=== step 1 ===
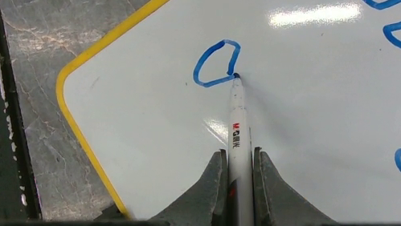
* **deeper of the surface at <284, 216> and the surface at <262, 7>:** The surface at <262, 7>
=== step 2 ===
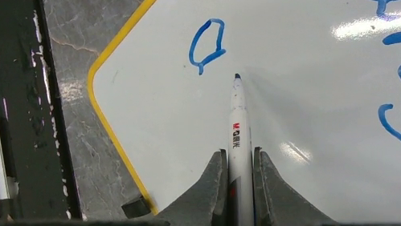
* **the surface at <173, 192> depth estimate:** 25.5 cm
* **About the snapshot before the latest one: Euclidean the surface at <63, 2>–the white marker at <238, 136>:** 21.1 cm
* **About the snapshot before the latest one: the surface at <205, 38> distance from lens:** 18.8 cm
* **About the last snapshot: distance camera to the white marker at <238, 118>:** 15.7 cm
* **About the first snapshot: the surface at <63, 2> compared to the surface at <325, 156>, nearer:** The surface at <325, 156>
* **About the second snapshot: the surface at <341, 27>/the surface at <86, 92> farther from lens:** The surface at <86, 92>
